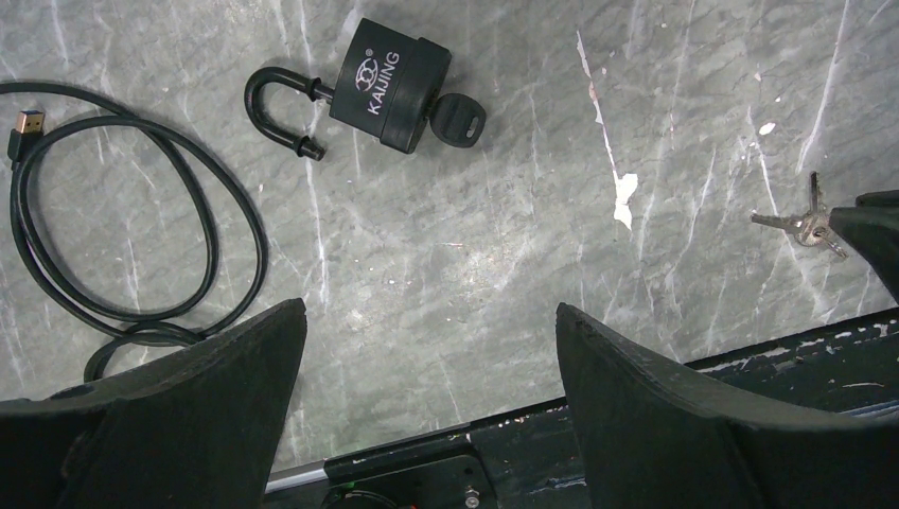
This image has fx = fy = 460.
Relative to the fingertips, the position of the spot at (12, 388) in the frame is lower.
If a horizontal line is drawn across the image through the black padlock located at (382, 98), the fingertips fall below it.
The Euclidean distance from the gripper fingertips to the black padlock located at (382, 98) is 13.2 cm.
